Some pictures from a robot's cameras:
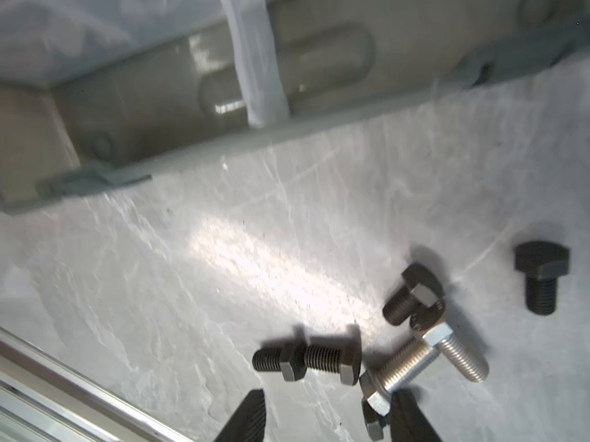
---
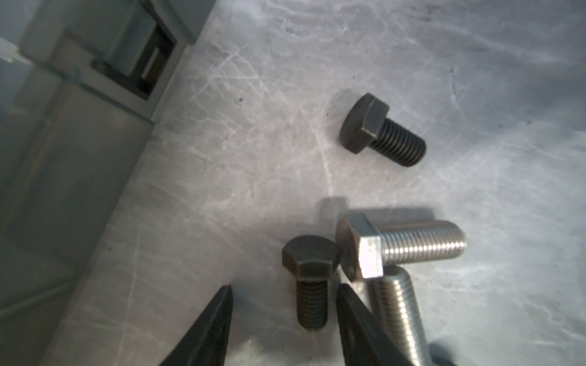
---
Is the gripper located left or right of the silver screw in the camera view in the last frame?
left
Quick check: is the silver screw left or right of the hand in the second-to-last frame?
right
